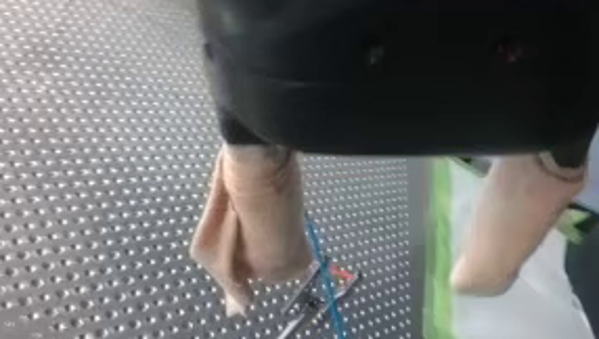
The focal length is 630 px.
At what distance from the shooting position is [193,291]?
0.577m

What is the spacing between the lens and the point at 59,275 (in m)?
0.526

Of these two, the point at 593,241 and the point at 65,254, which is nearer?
the point at 65,254

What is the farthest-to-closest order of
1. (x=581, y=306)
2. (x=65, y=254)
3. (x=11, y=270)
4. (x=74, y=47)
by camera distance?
1. (x=581, y=306)
2. (x=74, y=47)
3. (x=65, y=254)
4. (x=11, y=270)

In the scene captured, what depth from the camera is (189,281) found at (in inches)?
23.10

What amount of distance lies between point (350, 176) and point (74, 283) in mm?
425

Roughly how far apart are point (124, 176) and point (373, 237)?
1.005ft

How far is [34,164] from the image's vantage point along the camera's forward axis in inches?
23.67

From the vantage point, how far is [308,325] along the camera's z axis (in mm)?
615

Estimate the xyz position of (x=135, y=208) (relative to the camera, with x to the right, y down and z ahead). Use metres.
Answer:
(-0.156, 0.037, 0.620)

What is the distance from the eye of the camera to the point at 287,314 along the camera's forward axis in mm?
613

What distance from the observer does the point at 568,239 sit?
1101mm

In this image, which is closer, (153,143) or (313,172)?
(153,143)

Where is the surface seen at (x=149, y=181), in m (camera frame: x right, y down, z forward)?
(-0.150, 0.012, 0.658)

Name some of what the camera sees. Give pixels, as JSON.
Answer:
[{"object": "cable", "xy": [340, 337]}, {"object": "clip", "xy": [325, 287]}]

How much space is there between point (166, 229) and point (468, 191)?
0.557 metres

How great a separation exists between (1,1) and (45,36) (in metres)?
0.063

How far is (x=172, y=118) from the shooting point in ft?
2.483
